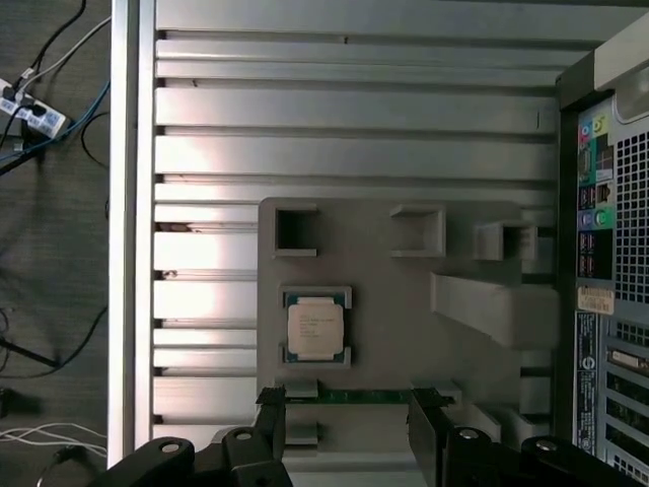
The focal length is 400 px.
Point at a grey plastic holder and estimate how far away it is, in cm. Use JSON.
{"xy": [519, 317], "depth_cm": 19.0}
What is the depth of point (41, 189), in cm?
113.5
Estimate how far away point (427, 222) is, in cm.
31.8
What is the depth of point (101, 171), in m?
1.139
